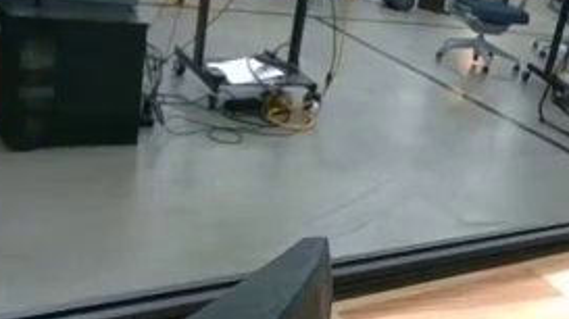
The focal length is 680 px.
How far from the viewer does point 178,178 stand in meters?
2.575

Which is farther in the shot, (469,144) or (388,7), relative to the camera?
(388,7)

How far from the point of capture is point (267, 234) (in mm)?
2232

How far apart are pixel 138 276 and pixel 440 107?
2.149 metres

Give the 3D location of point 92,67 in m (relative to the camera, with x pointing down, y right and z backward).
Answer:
(-0.334, -0.677, -2.602)

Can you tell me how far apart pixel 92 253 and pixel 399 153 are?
1402mm

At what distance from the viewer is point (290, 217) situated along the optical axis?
2.343 meters

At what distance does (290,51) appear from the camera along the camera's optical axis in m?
3.549

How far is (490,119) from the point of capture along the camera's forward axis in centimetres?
347.5

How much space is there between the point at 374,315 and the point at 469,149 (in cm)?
278.6

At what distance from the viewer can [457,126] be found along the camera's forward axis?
333.3cm

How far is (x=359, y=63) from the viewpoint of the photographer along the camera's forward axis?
4.244 meters

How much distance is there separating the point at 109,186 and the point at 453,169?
135.2 cm

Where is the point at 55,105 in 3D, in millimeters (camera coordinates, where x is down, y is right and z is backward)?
(-198, -809, -2618)

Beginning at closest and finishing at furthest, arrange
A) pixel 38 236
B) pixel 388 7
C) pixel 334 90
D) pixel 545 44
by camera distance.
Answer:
pixel 38 236
pixel 334 90
pixel 545 44
pixel 388 7

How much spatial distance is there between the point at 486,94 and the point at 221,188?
200.5cm

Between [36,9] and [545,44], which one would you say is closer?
[36,9]

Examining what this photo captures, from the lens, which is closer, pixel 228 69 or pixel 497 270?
pixel 497 270

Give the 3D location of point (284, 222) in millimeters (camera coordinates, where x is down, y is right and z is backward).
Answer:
(209, 9, -2307)

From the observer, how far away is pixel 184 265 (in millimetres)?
2029

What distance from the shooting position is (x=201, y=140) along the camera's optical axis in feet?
9.551

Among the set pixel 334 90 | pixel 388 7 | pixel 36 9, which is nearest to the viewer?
pixel 36 9

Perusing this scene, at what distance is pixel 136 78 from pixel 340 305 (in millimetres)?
2374
